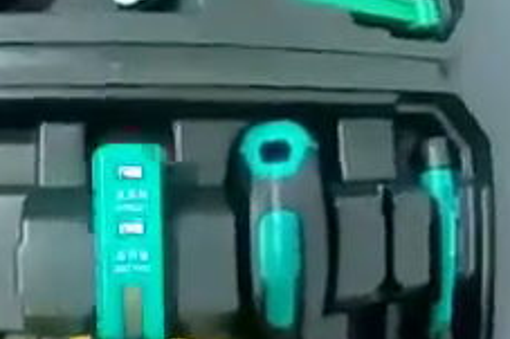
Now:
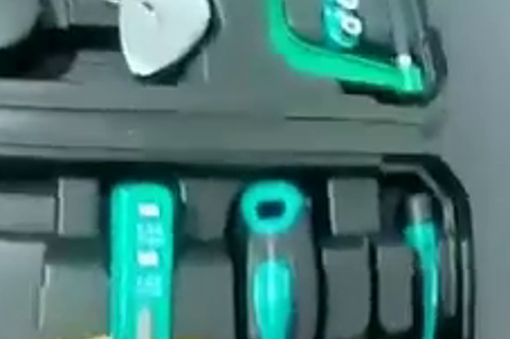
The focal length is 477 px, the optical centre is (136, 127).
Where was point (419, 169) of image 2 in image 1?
[435, 110]
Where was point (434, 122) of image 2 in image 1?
[451, 59]
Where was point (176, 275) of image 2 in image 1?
[170, 227]
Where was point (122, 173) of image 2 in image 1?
[109, 116]
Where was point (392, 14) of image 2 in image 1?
out of view
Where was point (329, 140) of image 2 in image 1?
[338, 75]
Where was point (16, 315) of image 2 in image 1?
out of view
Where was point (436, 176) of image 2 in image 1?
[454, 118]
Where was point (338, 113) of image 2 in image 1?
[347, 45]
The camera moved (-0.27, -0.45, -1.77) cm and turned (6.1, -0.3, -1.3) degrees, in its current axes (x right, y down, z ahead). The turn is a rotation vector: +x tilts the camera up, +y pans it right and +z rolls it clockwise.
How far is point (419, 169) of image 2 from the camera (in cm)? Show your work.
Match in image 1: (435, 110)
Lens distortion: too large to triangulate
Estimated depth ≈ 16.7 cm
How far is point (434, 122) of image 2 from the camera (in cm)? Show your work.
Match in image 1: (451, 59)
Lens distortion: too large to triangulate
Estimated depth ≈ 16.7 cm
